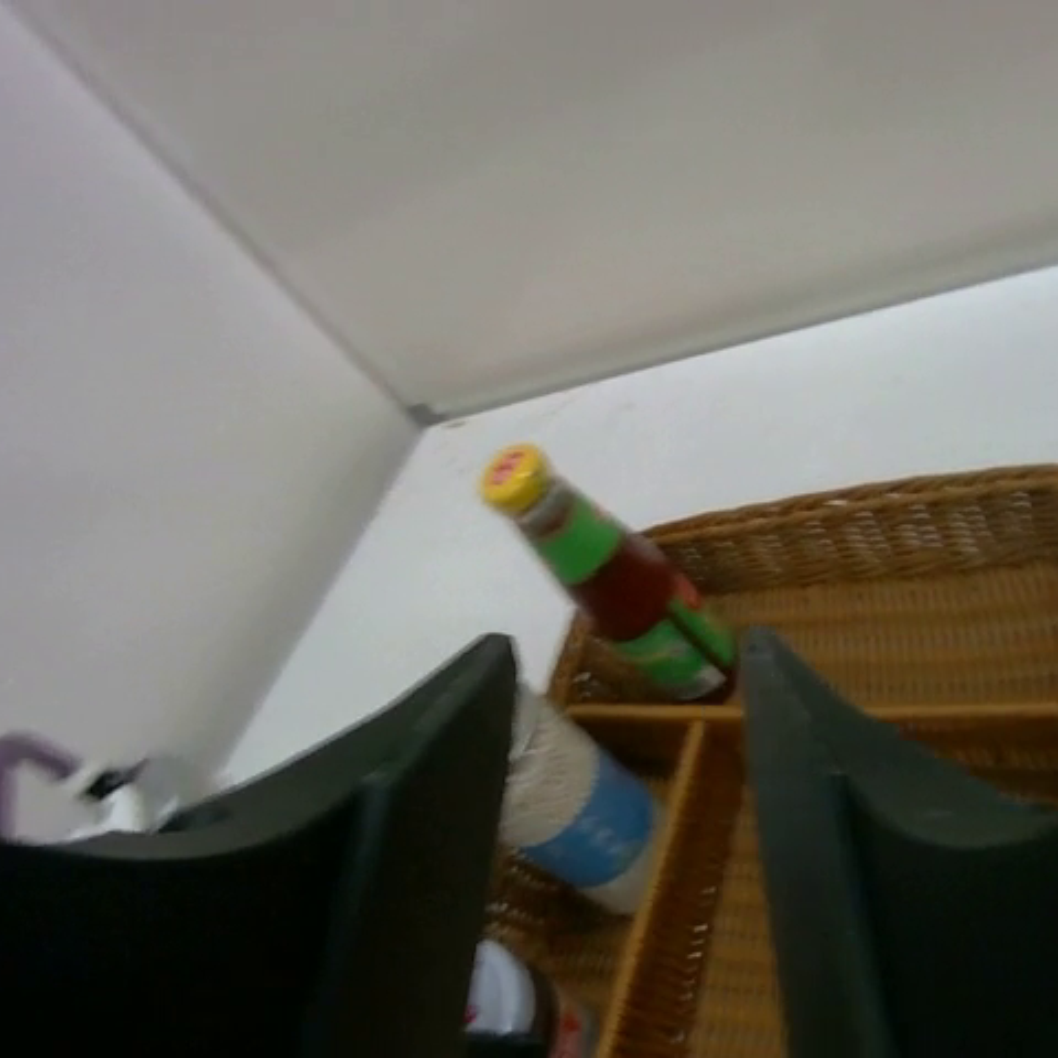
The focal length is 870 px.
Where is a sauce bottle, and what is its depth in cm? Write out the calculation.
Position in the image: (640, 600)
Endpoints: (579, 608), (646, 541)
Size in the image = √((646 - 579)² + (608 - 541)²) = 95 px
Actual size ≈ 4.6 cm
Distance = focal length · actual size / size in the image = 870 · 4.6 / 95 = 42.1 cm
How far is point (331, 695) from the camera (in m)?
0.716
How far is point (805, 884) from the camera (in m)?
0.090
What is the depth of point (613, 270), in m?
0.736
